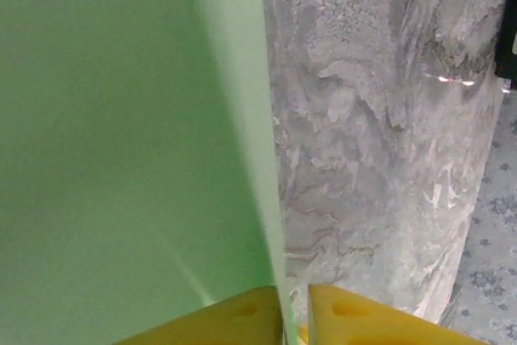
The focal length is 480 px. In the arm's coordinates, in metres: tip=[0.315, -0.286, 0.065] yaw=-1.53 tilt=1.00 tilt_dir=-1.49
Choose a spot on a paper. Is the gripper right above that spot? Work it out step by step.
Paper: at (84, 182)
Where the gripper would land: (134, 235)
Error right in the picture ≈ -0.010 m
Error up in the picture ≈ 0.019 m
Picture right, in the arm's axes = (cos(yaw), sin(yaw)) = (cos(-1.53), sin(-1.53)) = (0.041, -0.999)
Picture up, in the arm's axes = (-sin(yaw), cos(yaw)) = (0.999, 0.041)
Move = error right × picture right + error up × picture up = -0.010 × (0.041, -0.999) + 0.019 × (0.999, 0.041) = (0.019, 0.011) m
New position = tip + move = (0.315, -0.286) + (0.019, 0.011) = (0.334, -0.275) m
Length of the move = √(0.019² + 0.011²) = 0.022 m
Lined up (within 0.02 m)? 0.022 ≥ 0.02, so no
